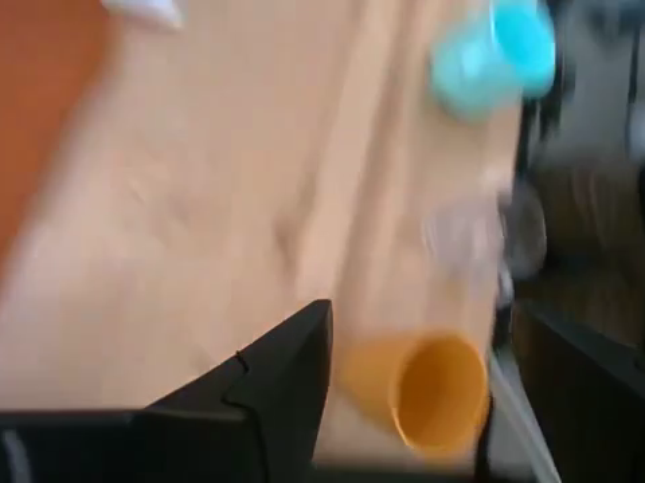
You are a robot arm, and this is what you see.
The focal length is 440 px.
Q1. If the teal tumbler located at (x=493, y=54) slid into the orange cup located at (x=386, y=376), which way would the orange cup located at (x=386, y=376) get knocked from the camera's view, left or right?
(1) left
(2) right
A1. (1) left

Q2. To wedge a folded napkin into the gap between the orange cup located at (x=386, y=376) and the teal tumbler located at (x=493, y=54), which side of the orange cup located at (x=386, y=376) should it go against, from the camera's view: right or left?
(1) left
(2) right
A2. (2) right

